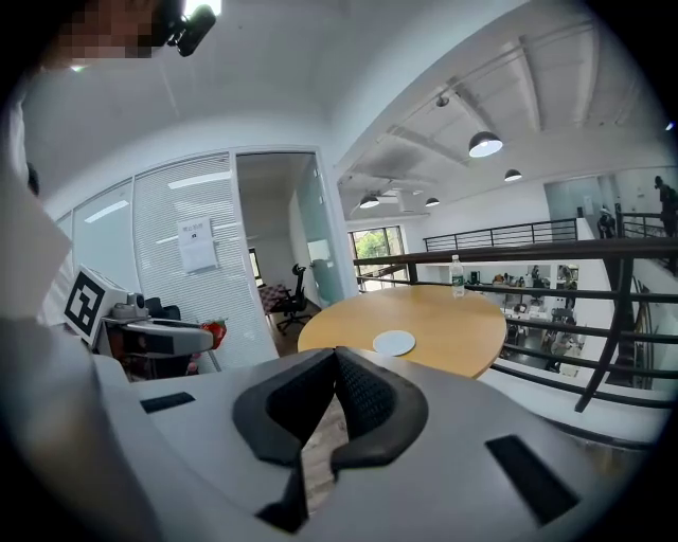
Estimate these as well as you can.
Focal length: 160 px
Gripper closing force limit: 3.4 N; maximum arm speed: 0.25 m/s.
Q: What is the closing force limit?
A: 3.4 N
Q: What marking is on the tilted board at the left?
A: It has a black-and-white square fiducial-style marker.
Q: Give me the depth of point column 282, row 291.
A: Approximately 2.92 meters.
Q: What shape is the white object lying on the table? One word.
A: Round
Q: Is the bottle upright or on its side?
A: Standing upright
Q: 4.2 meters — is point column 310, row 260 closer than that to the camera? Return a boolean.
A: True
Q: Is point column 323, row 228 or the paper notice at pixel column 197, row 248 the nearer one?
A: The paper notice at pixel column 197, row 248.
